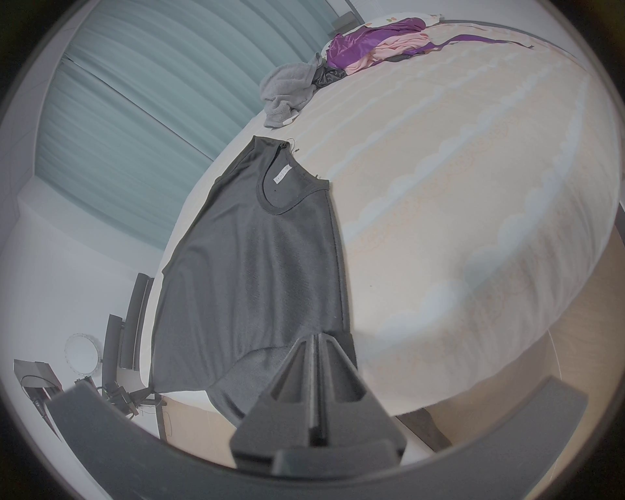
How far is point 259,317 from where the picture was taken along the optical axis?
0.462 feet

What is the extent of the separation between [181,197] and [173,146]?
573 millimetres

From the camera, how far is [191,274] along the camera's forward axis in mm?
300

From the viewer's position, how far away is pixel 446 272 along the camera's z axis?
0.248 feet

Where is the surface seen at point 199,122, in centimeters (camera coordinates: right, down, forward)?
(-98.3, -109.2, 106.3)

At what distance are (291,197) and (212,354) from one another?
0.206 metres

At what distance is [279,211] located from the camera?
0.188m

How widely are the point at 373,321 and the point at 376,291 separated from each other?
1.8 cm

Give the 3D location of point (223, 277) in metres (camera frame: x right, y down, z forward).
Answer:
(-0.121, 0.038, 0.210)

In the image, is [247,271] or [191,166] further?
[191,166]

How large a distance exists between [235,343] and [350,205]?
17.0cm

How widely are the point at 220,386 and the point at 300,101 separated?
22.63 inches

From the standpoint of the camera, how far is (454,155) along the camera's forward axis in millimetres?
94

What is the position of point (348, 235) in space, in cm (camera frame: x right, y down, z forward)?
(2.6, -1.0, 12.7)

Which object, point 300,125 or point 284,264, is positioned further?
point 300,125

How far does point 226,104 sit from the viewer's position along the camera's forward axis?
1038 millimetres

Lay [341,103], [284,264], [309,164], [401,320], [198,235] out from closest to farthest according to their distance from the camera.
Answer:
[401,320], [284,264], [309,164], [341,103], [198,235]

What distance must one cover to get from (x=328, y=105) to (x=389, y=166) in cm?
25.3

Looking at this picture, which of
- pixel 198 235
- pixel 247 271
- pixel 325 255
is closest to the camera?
pixel 325 255

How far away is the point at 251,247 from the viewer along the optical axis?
19.5 centimetres

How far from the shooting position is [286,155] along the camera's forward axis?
0.822ft

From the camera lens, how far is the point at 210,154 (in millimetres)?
1311

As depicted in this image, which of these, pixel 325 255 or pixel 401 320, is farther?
pixel 325 255
